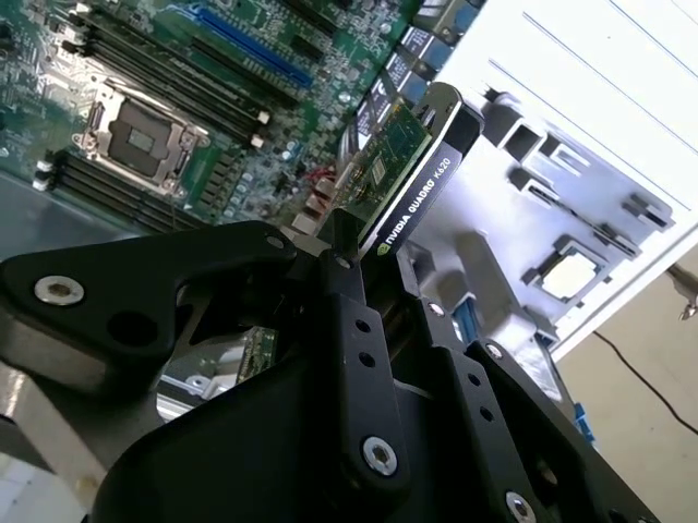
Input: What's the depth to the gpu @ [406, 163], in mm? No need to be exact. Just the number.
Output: 128
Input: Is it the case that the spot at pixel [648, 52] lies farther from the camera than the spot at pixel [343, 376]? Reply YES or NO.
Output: YES.
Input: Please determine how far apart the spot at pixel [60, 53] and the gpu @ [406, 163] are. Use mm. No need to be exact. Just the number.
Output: 339
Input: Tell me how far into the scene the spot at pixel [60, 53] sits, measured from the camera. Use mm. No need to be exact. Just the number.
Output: 330
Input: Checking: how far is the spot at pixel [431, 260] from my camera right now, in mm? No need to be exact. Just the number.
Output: 419
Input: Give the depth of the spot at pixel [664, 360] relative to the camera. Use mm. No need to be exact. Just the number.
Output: 1650
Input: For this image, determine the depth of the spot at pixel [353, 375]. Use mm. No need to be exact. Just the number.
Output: 74
